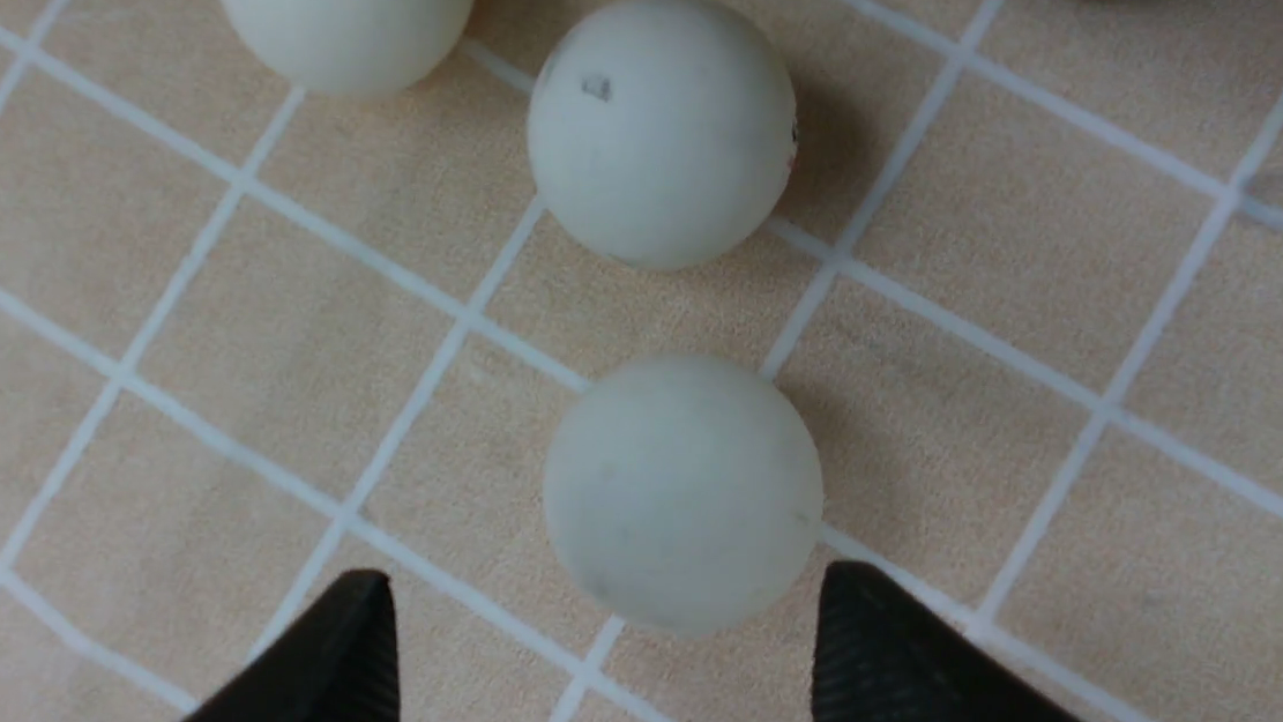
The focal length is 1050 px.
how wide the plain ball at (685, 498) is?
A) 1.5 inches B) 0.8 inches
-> A)
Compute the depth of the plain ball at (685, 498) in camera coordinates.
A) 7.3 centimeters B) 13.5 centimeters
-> B)
